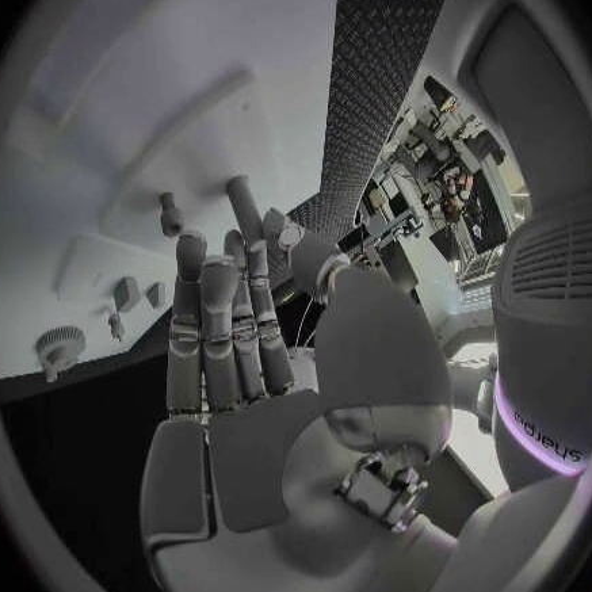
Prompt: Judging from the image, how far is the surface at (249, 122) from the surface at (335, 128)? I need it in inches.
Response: 3.5

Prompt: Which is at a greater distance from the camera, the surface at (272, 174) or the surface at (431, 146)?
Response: surface at (431, 146)

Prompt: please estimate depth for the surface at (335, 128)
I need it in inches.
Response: 5.2

